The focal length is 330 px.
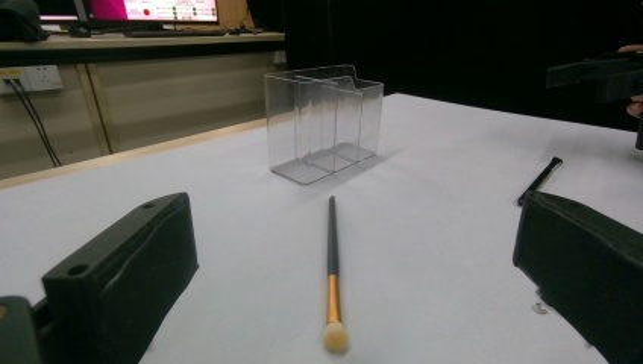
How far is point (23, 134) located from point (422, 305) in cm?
140.7

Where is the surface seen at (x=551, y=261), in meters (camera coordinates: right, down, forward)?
(0.055, 0.019, 0.078)

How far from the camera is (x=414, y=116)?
0.57 m

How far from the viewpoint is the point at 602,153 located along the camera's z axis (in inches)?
16.68

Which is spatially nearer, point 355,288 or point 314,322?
point 314,322

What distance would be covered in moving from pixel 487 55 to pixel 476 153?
35.17 inches

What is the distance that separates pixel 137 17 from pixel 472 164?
1712 mm

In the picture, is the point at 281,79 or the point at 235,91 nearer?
the point at 281,79

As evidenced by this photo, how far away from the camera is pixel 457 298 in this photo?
201mm

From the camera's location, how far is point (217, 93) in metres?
1.66

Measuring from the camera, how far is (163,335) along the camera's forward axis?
0.17 metres

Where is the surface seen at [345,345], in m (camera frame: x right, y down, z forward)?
(0.012, 0.083, 0.167)

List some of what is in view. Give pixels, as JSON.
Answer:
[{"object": "clear organiser", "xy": [325, 120]}, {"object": "monitor", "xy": [156, 9]}]

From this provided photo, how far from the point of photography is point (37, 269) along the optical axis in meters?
0.21

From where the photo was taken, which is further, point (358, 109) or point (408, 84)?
point (408, 84)

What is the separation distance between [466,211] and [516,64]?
1020 millimetres

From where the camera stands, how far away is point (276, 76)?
0.32 m

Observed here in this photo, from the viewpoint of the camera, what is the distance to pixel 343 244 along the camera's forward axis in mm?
245
